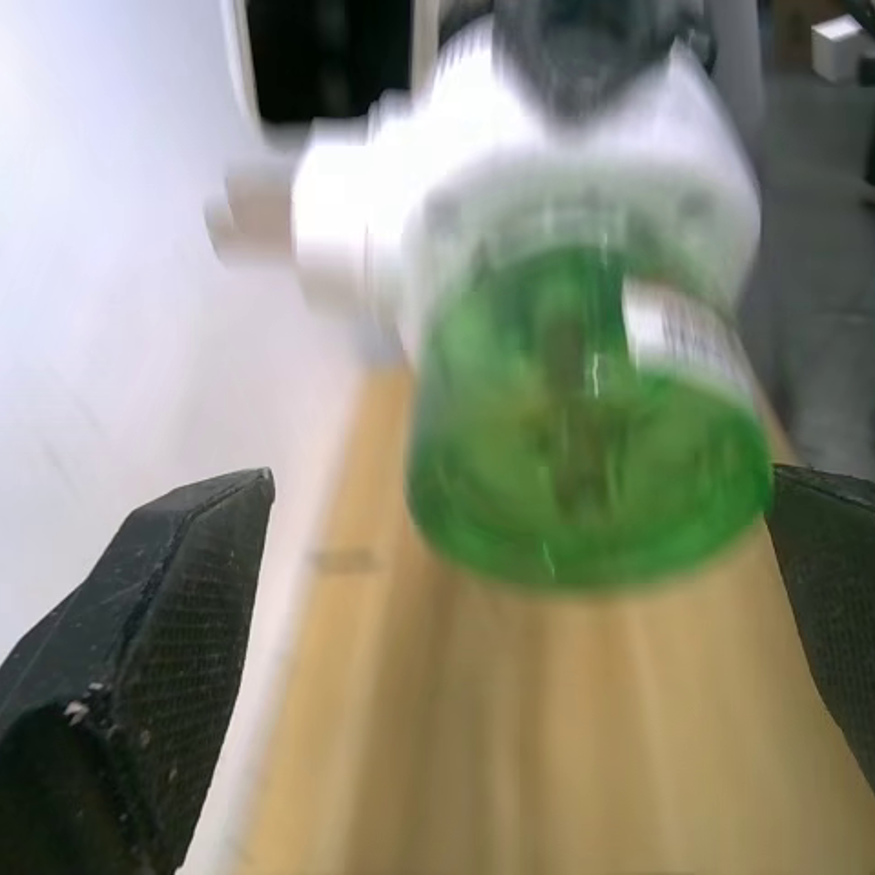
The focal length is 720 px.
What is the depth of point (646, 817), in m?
0.302
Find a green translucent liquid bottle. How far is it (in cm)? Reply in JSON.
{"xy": [620, 363], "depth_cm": 8.5}
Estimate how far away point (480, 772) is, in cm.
34.5
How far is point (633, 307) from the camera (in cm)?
8.9
